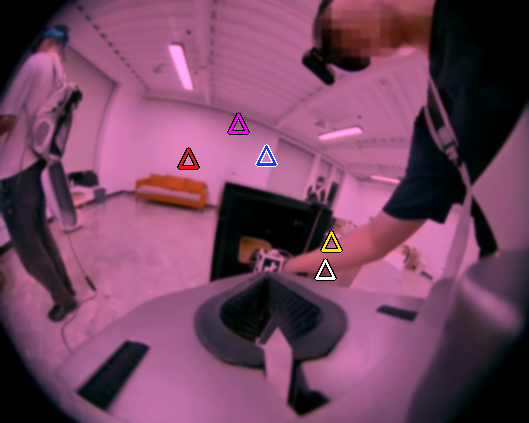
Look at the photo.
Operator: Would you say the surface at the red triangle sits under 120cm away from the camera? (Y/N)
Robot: N
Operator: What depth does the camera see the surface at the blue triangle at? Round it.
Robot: Roughly 364cm
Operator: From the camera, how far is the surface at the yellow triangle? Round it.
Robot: Roughly 109cm
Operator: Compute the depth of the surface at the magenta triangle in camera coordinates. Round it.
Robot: Roughly 313cm
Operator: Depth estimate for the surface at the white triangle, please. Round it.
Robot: Roughly 30cm
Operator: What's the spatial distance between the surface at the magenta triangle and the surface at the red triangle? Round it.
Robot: Roughly 171cm
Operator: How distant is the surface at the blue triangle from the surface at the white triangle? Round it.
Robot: Roughly 382cm
